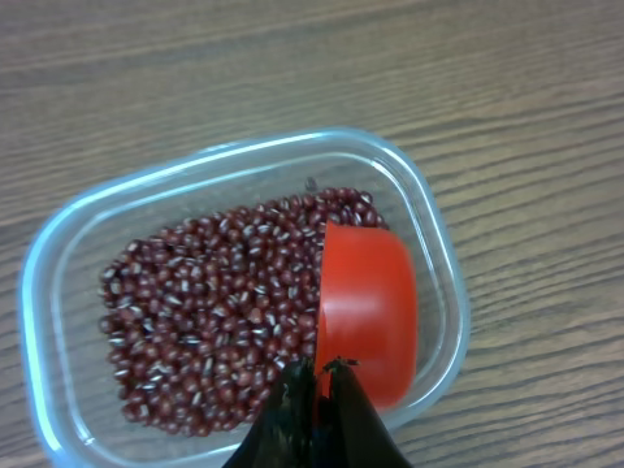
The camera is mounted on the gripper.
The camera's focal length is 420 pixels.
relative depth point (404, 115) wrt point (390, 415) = 0.103 meters.
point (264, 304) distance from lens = 0.179 meters.
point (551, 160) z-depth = 0.239 meters.
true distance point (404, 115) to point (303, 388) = 0.204 meters.
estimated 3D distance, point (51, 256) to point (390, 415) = 0.135 meters.
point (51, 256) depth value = 0.159 meters.
